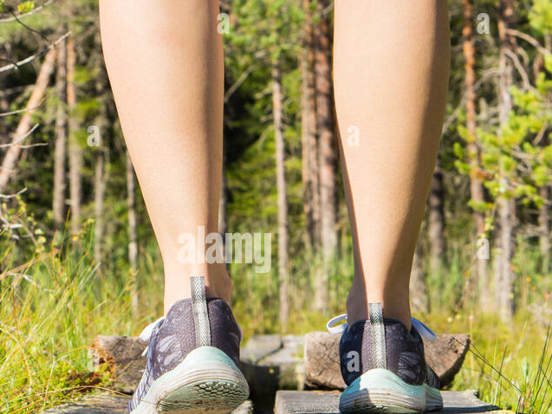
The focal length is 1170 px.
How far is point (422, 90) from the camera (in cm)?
88.2
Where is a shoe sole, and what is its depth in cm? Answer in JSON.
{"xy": [191, 396], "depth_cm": 80.2}
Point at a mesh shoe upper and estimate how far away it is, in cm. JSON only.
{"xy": [186, 339], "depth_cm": 82.5}
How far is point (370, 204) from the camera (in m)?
0.889
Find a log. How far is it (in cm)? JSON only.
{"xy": [332, 371], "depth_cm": 129.2}
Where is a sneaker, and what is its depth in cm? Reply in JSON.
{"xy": [190, 368], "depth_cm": 79.8}
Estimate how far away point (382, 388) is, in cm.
89.2
